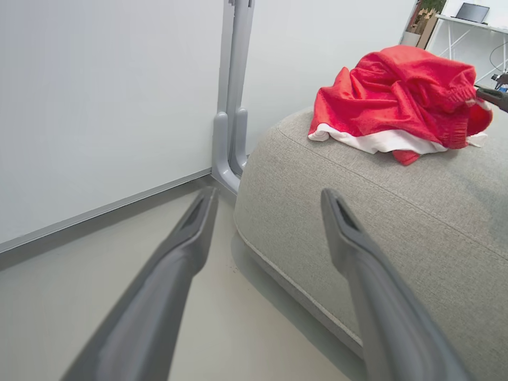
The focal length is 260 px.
Does the left side of the frame lie nearer to the clothing than the right side does?
1) yes
2) no
2)
Rotating the image by a half turn, which half holds the clothing, right or left?
1) left
2) right
1)
